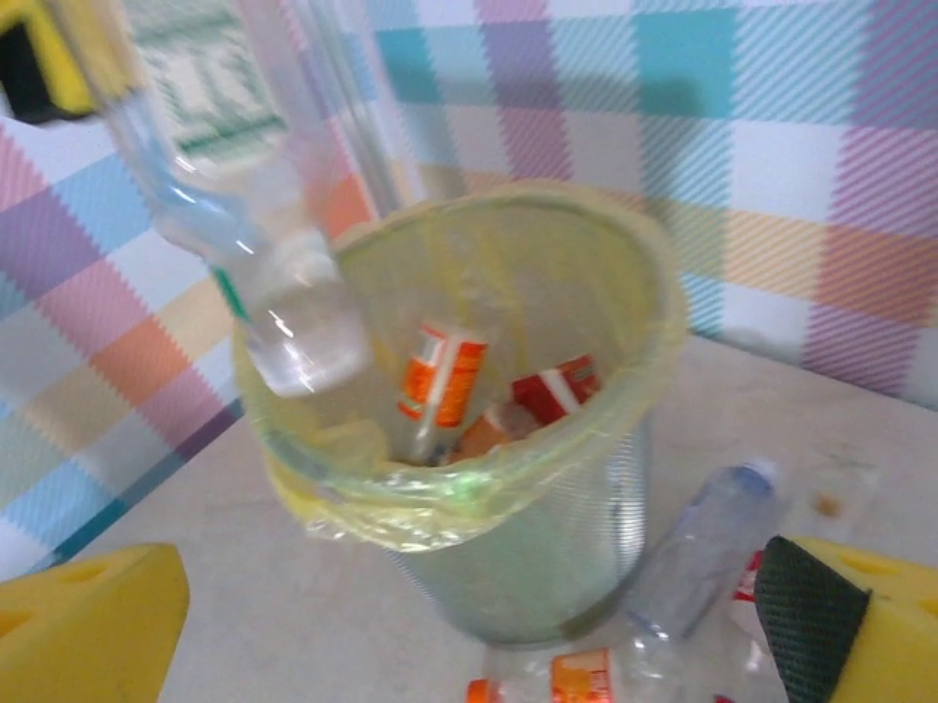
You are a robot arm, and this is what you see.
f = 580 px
If the image were flipped so that up becomes down, which side of the larger bottle at (x=216, y=113) would the orange label at (x=578, y=674) be on, left or right?
=> right
Suppose the picture is rotated 270 degrees clockwise. Is the larger bottle at (x=216, y=113) then in the top or bottom half?
=> bottom
Cutting a taut straight cable from the camera to each object, which object, the orange label at (x=578, y=674) or the larger bottle at (x=216, y=113), gets the longer cable?
=> the orange label
Suppose you list the objects from nearest to farthest relative to the camera. Is the orange label at (x=578, y=674) listed earlier than the larger bottle at (x=216, y=113)?
=> no
Cropping in from just one edge, from which edge, top or bottom, would the larger bottle at (x=216, y=113) survive longer than the orange label at (x=578, y=674)?
=> bottom
